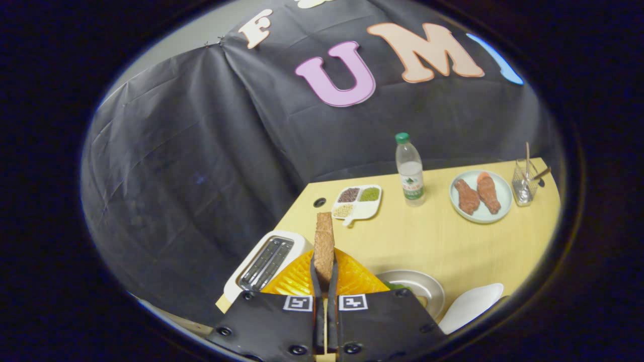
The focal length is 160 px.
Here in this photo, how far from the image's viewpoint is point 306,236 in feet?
1.592

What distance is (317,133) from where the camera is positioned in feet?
2.098

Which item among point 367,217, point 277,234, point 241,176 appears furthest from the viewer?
point 241,176

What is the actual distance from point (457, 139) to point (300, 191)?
30.86 inches

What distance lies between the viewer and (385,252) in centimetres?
32.7

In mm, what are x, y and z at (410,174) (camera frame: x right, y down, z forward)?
(194, -33, 342)

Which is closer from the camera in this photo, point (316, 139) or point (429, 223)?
point (429, 223)

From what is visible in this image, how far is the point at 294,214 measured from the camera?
0.612m

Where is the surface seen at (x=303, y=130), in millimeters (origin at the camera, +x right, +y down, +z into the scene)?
(-97, -273, 653)

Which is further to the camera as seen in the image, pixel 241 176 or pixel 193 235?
pixel 241 176

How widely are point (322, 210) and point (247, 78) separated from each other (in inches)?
28.84

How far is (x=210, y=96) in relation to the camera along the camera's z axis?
0.512m

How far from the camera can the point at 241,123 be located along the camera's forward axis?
636mm

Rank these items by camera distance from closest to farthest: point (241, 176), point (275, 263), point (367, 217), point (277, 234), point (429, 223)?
point (275, 263), point (277, 234), point (429, 223), point (367, 217), point (241, 176)

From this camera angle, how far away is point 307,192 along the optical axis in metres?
0.722

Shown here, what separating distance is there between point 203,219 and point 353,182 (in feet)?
2.167

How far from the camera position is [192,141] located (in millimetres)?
513

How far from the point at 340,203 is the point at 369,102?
0.393 meters

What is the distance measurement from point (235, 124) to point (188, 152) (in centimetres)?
26.1

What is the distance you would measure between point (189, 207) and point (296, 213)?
1.531 ft

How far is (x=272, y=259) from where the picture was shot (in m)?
0.237

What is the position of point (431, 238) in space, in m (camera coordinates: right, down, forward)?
(0.239, 0.132, 0.302)

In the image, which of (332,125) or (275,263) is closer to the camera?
(275,263)
